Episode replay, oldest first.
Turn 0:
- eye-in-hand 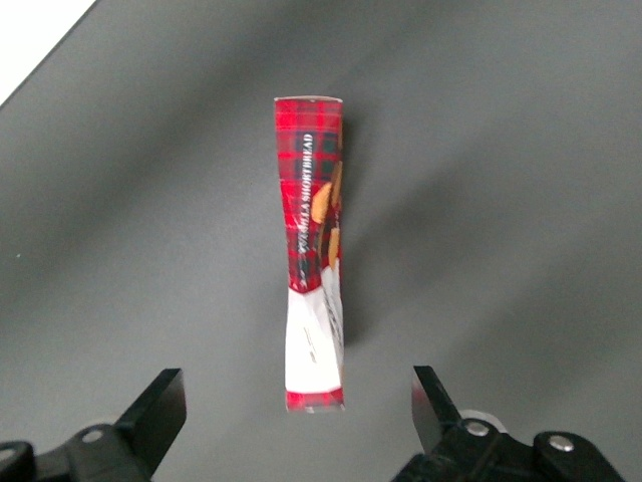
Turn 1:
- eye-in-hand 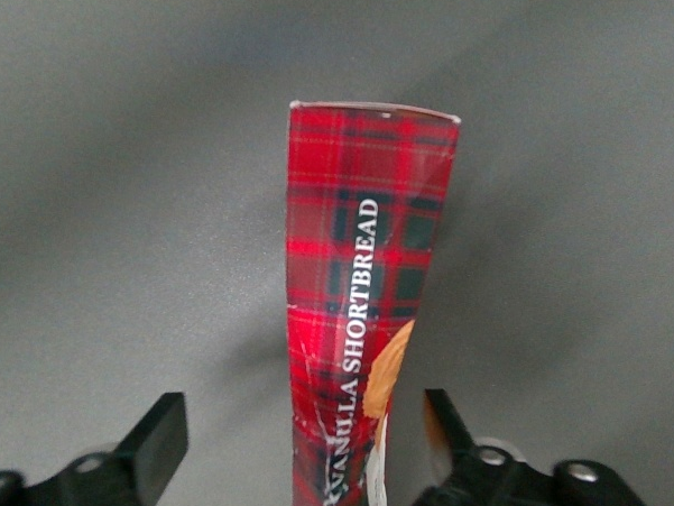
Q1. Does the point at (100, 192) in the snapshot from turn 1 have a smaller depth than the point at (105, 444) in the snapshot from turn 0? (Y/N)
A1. N

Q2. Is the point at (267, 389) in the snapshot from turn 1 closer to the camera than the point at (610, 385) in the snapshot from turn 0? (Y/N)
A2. Y

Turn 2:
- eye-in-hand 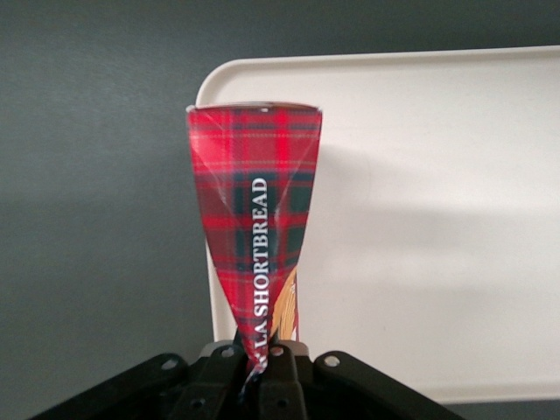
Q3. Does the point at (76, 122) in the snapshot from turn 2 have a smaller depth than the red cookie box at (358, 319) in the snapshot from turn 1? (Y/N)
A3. N

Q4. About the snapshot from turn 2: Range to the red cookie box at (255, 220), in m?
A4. 0.102

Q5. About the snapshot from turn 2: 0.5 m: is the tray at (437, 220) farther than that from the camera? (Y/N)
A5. N

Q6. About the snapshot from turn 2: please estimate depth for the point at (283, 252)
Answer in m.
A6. 0.106

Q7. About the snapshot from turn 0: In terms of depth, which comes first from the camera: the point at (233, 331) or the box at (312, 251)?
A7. box at (312, 251)

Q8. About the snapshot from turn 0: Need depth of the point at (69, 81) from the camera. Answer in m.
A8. 0.324

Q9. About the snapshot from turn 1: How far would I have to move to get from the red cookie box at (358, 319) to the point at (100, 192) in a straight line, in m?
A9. 0.163

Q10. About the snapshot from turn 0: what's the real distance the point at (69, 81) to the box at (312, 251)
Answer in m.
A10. 0.262

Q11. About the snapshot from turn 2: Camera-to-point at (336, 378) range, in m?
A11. 0.101

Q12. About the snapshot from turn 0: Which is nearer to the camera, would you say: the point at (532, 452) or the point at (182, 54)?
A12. point at (532, 452)

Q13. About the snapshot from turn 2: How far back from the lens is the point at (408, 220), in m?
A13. 0.255

